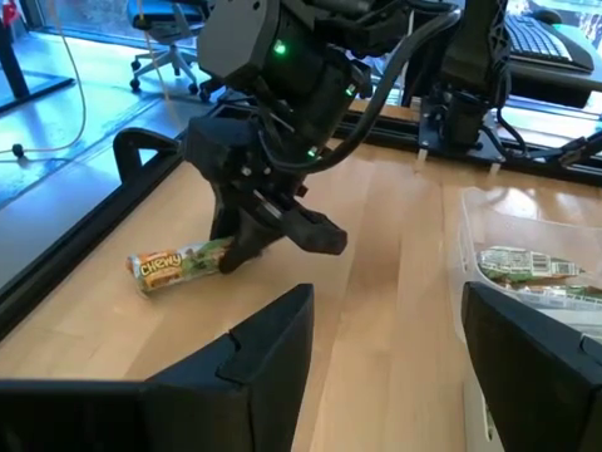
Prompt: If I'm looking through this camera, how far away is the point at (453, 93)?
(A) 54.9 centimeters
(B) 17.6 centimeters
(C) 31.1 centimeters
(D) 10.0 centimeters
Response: A

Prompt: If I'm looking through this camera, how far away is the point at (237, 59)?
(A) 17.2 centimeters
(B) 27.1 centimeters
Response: B

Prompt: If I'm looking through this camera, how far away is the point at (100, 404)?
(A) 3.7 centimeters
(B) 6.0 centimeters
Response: A

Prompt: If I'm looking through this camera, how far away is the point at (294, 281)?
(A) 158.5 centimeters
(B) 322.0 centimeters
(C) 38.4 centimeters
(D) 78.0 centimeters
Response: C

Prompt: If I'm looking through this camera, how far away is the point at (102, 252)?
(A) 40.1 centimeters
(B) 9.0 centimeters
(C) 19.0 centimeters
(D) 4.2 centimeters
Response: A

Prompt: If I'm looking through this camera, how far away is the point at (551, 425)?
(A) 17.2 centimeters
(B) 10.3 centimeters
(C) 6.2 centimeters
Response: C

